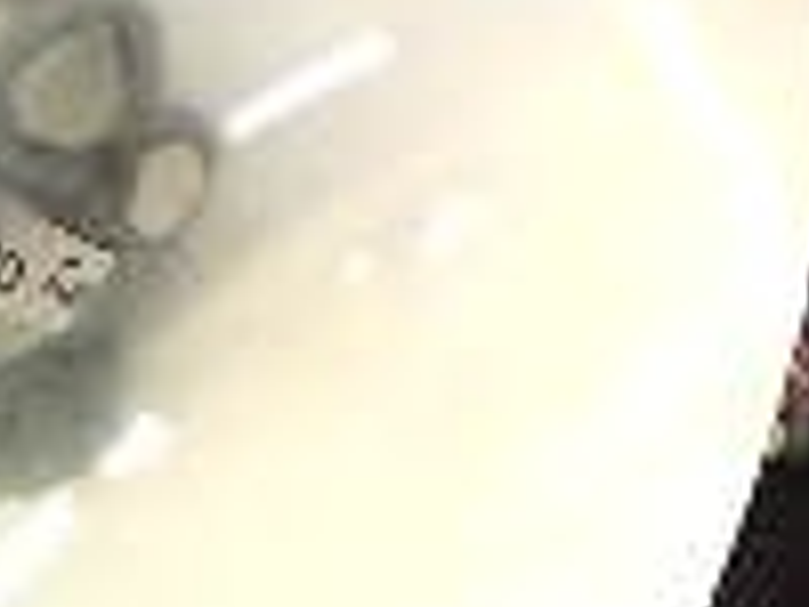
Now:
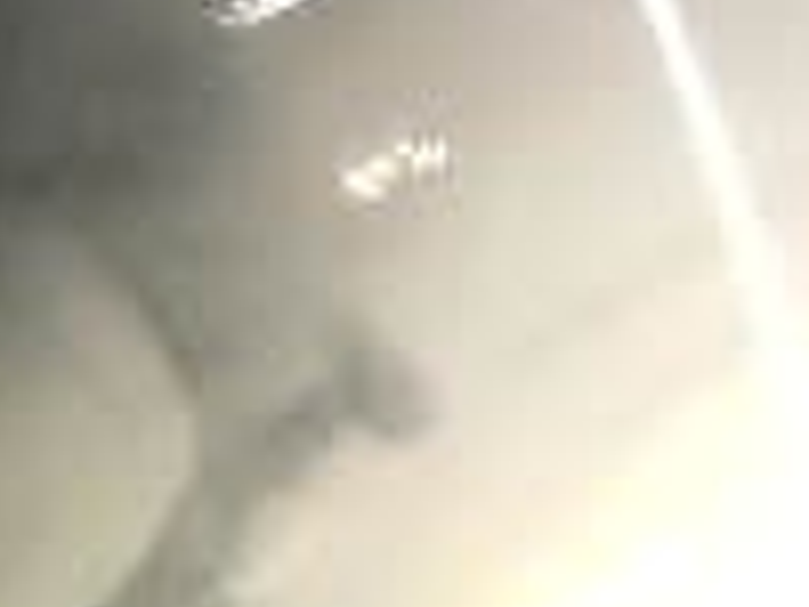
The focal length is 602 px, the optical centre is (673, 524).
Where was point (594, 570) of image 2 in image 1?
[353, 314]
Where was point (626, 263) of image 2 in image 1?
[376, 135]
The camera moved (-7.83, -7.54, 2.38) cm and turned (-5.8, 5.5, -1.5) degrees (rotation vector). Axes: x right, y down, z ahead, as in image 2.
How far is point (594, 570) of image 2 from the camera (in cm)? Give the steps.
Same point in image 1: (353, 314)
Lens distortion: too large to triangulate
Depth by eye ≈ 9.8 cm
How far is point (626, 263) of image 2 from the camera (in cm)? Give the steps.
Same point in image 1: (376, 135)
Lens distortion: too large to triangulate
Depth by eye ≈ 8.6 cm
